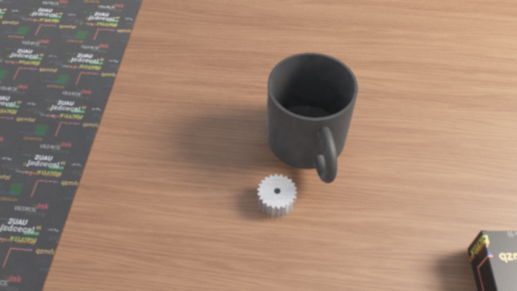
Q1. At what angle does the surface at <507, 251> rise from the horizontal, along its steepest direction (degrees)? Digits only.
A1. 0

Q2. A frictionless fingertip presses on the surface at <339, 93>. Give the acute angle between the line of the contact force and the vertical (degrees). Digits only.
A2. 89

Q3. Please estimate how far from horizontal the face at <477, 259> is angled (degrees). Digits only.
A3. 90

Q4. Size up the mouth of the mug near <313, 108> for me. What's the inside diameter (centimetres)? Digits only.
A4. 7.0

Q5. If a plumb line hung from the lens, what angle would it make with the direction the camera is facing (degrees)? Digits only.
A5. 35

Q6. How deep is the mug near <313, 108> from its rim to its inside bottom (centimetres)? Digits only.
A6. 6.8

